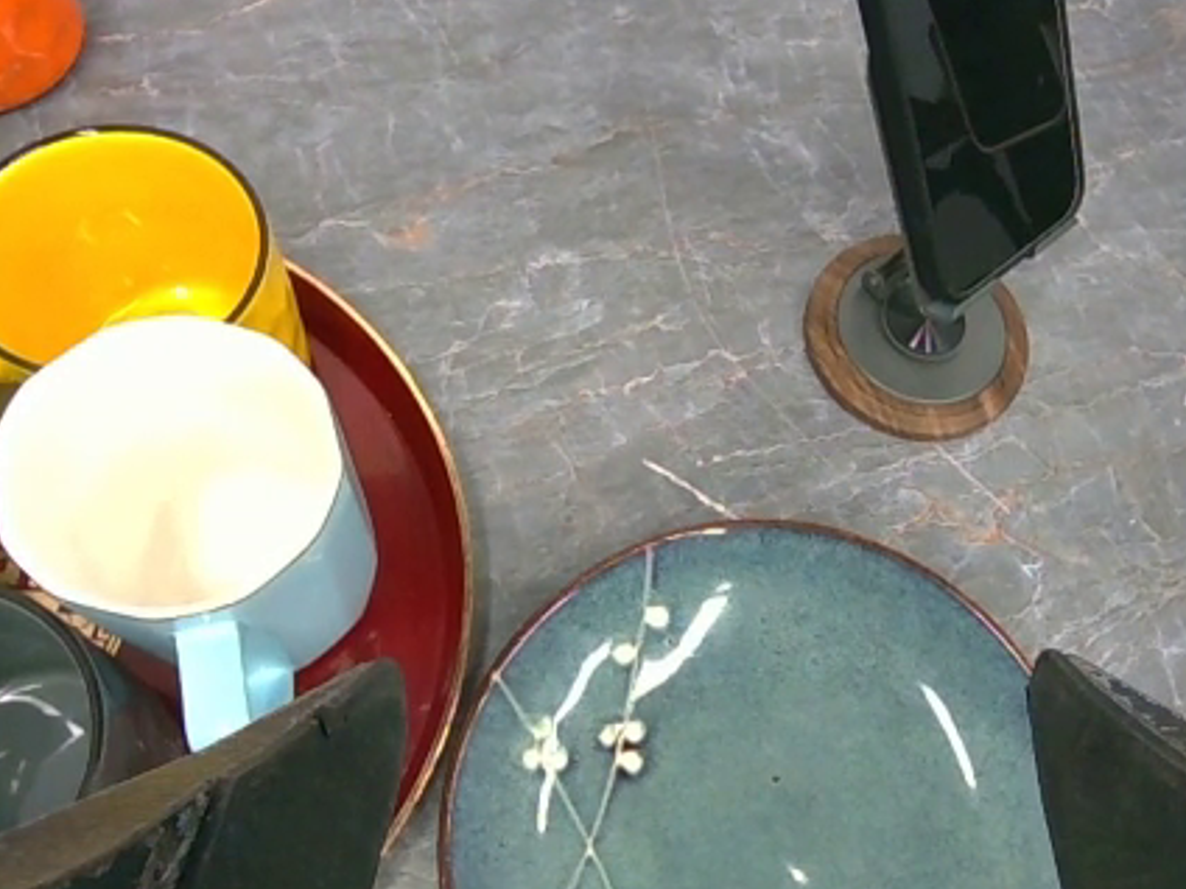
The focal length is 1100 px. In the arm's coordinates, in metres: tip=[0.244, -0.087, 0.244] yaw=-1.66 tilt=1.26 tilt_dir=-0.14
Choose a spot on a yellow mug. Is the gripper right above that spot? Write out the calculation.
Yellow mug: pixel (107, 225)
Spot straight below the gripper: (624, 862)
Offset right in the image ≈ -0.171 m
Offset up in the image ≈ 0.185 m
Image right, in the arm's axes = (cos(yaw), sin(yaw)) = (cos(-1.66), sin(-1.66)) = (-0.089, -0.996)
Image up, in the arm's axes = (-sin(yaw), cos(yaw)) = (0.996, -0.089)
Move = offset right · image right + offset up · image up = -0.171 · (-0.089, -0.996) + 0.185 · (0.996, -0.089) = (0.199, 0.154) m
Goal = tip + move = (0.244, -0.087) + (0.199, 0.154) = (0.443, 0.067) m
Distance to move = √(0.199² + 0.154²) = 0.252 m
Lined up (within 0.02 m)? 0.252 ≥ 0.02, so no
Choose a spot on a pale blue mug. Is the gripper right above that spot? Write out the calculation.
Pale blue mug: pixel (169, 468)
Spot straight below the gripper: (624, 862)
Offset right in the image ≈ -0.121 m
Offset up in the image ≈ 0.083 m
Image right, in the arm's axes = (cos(yaw), sin(yaw)) = (cos(-1.66), sin(-1.66)) = (-0.089, -0.996)
Image up, in the arm's axes = (-sin(yaw), cos(yaw)) = (0.996, -0.089)
Move = offset right · image right + offset up · image up = -0.121 · (-0.089, -0.996) + 0.083 · (0.996, -0.089) = (0.093, 0.113) m
Goal = tip + move = (0.244, -0.087) + (0.093, 0.113) = (0.337, 0.026) m
Distance to move = √(0.093² + 0.113²) = 0.146 m
Lined up (within 0.02 m)? 0.146 ≥ 0.02, so no
